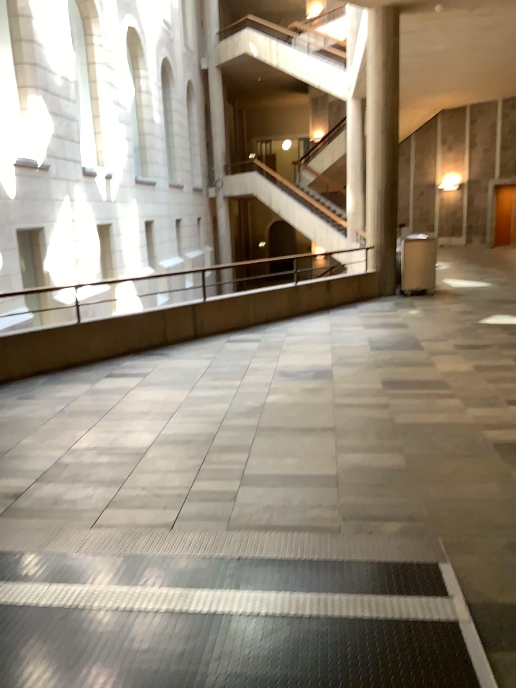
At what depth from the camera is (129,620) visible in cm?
235

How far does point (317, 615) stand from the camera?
90.5 inches

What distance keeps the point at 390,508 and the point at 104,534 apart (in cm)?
155

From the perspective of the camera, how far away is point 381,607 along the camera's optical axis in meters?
2.31

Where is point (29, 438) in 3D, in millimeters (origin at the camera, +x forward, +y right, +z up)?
(4508, -1785, -798)

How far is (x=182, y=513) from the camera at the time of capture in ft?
10.6

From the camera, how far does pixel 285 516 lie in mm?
3162

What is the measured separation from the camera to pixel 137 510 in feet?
10.8

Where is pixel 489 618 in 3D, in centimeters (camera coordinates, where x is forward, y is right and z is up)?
(234, 95, -115)

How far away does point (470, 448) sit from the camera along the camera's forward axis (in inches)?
154

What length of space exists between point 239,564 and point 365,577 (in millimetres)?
591

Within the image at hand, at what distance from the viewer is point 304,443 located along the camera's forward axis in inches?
164

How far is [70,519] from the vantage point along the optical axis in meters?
3.22

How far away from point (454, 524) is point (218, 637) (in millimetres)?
1419

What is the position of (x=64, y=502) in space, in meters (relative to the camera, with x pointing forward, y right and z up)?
(3.41, -1.14, -0.99)

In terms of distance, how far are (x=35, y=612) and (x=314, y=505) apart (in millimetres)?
1545
